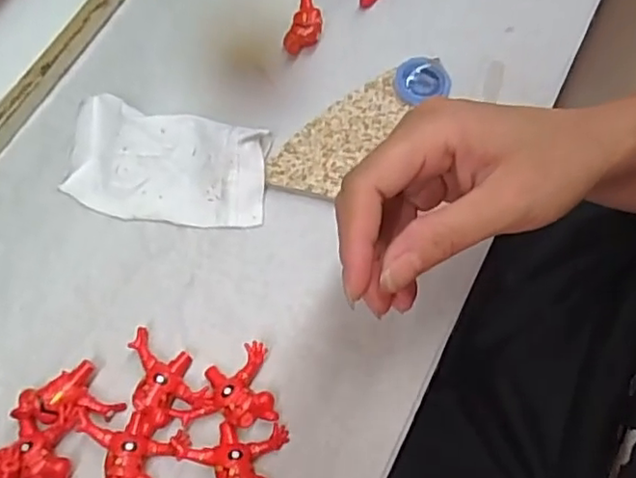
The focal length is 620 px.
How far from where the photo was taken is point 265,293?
305 mm

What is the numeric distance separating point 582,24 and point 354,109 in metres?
0.140

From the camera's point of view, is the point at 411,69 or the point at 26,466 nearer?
the point at 26,466

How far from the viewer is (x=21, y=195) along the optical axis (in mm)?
326

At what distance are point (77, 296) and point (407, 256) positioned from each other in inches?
6.87

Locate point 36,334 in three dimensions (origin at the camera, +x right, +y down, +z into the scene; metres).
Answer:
(-0.136, 0.046, 0.300)

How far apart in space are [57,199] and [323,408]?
0.174 meters

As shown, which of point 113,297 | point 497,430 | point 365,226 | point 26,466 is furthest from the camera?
point 497,430

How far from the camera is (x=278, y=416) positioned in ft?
0.914

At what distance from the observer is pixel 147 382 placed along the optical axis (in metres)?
0.278

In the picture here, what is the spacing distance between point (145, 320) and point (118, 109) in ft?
0.371

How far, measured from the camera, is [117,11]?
1.193 feet

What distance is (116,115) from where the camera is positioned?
1.072 feet

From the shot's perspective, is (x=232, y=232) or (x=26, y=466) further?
(x=232, y=232)

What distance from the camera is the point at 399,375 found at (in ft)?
0.949

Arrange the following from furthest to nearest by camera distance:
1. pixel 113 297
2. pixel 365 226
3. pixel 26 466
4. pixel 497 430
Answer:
pixel 497 430 > pixel 113 297 > pixel 26 466 > pixel 365 226

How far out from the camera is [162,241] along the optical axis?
0.316m

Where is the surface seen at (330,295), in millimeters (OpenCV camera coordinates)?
(6, 27, 301)

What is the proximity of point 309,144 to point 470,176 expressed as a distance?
119mm

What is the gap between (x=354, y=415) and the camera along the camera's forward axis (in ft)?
0.930

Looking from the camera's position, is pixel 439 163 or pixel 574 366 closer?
pixel 439 163

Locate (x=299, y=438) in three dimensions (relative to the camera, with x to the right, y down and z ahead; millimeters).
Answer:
(-8, 90, 279)

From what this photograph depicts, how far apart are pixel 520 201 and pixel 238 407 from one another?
0.147 meters
